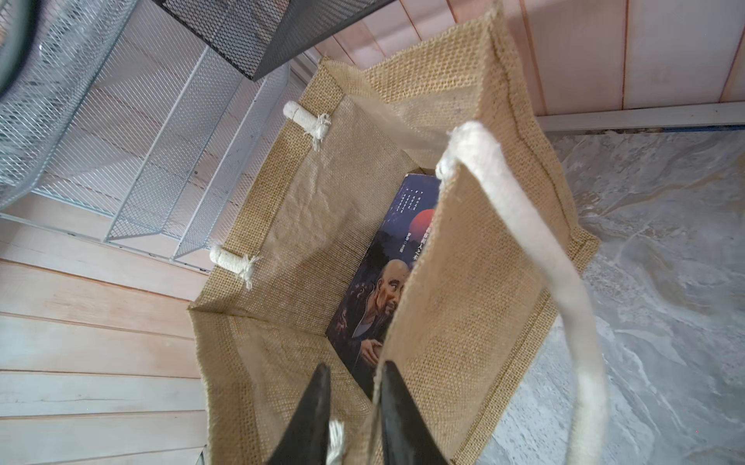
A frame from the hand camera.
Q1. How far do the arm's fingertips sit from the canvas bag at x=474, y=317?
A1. 105 millimeters.

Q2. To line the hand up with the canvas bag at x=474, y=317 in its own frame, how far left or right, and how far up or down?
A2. Right by 74 millimeters, down by 35 millimeters.

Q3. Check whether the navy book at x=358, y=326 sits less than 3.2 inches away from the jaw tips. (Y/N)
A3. N.

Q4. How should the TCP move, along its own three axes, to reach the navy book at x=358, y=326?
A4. Left by 2 millimeters, down by 116 millimeters, forward by 136 millimeters.

